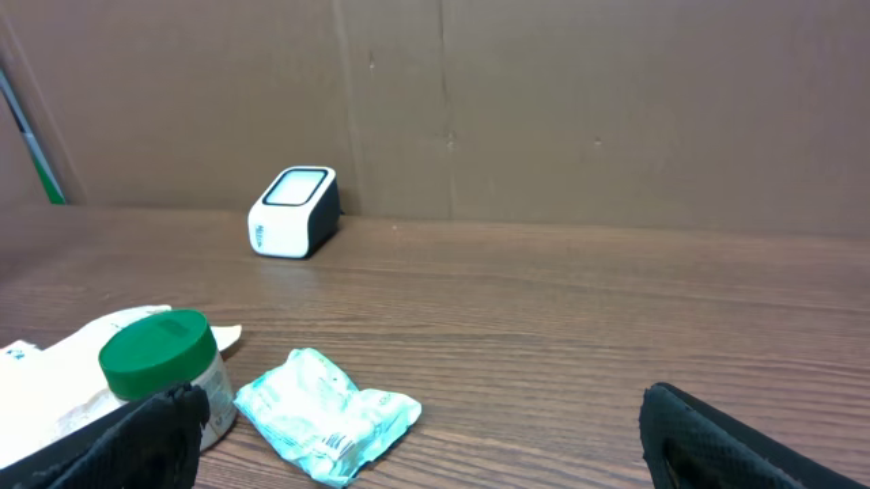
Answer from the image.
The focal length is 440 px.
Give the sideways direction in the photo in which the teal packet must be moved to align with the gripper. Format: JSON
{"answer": "right"}
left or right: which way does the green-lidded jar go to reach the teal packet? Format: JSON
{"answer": "right"}
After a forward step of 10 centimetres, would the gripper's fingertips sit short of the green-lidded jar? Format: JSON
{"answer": true}
